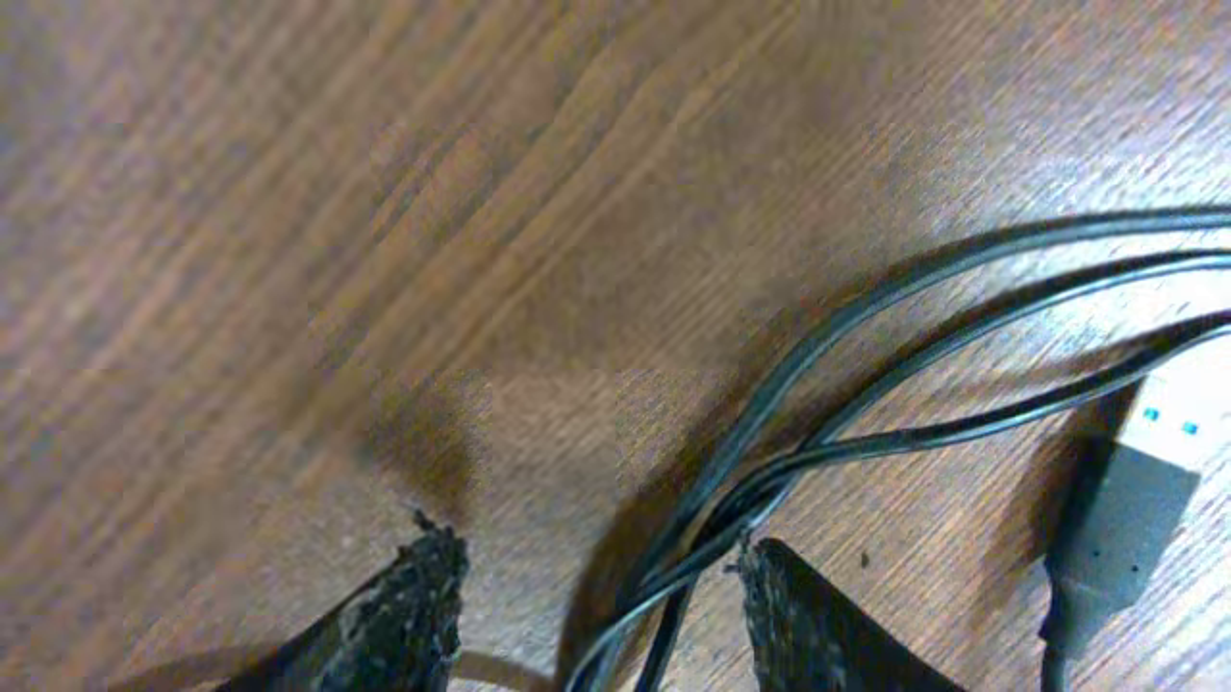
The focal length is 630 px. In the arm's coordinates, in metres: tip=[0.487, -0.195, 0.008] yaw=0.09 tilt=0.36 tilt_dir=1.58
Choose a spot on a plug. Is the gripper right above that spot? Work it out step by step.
Plug: pixel (1133, 504)
Going straight down, the gripper lands at: (608, 529)
Offset right in the picture ~ 0.094 m
Offset up in the picture ~ 0.006 m
Picture right, in the arm's axes = (cos(yaw), sin(yaw)) = (cos(0.09), sin(0.09)) = (0.996, 0.090)
Picture up, in the arm's axes = (-sin(yaw), cos(yaw)) = (-0.090, 0.996)
Move = offset right * picture right + offset up * picture up = 0.094 * (0.996, 0.090) + 0.006 * (-0.090, 0.996) = (0.093, 0.014) m
Target = tip + move = (0.487, -0.195) + (0.093, 0.014) = (0.580, -0.181) m
Distance to move = sqrt(0.093**2 + 0.014**2) = 0.094 m
Lined up (within 0.02 m)? 0.094 >= 0.02, so no
